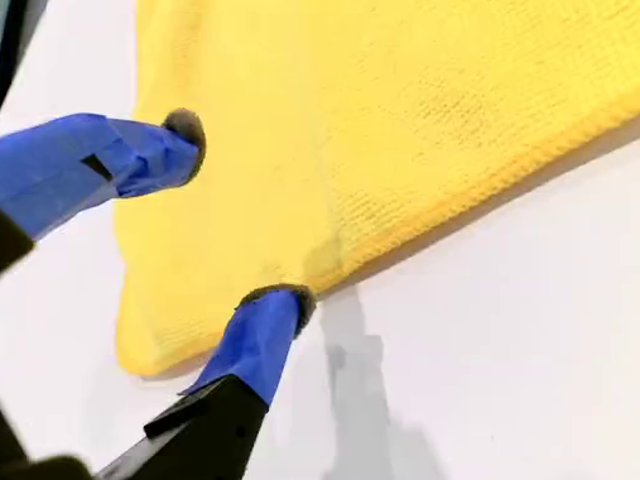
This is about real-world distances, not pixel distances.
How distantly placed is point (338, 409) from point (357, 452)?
0.013 m

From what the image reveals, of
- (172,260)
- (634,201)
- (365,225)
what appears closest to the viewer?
(634,201)

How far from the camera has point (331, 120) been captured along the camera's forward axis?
0.185m

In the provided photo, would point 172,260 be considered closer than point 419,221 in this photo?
No

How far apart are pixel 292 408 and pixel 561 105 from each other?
114mm

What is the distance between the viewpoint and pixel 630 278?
0.382ft

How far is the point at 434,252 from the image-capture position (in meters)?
0.153

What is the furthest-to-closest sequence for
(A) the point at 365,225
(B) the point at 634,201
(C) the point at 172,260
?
(C) the point at 172,260 → (A) the point at 365,225 → (B) the point at 634,201

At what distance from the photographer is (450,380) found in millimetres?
141

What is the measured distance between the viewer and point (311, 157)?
19.1 centimetres

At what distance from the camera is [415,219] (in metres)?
0.153

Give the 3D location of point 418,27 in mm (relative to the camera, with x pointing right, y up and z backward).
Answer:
(29, 62, -164)

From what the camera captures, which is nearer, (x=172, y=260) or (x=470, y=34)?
(x=470, y=34)

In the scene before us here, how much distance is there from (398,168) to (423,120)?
0.59 inches

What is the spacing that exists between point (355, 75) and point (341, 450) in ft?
0.369

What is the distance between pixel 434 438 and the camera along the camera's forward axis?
14.1 centimetres

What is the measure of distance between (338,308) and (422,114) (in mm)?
62

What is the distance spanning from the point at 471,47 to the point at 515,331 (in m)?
0.074

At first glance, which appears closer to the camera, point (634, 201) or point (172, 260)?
point (634, 201)

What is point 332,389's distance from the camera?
16.6 centimetres

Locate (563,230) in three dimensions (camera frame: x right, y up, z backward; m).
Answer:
(0.055, 0.002, -0.129)

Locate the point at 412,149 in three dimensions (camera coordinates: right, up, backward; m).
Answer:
(0.026, 0.026, -0.160)

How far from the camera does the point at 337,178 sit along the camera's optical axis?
7.03 inches
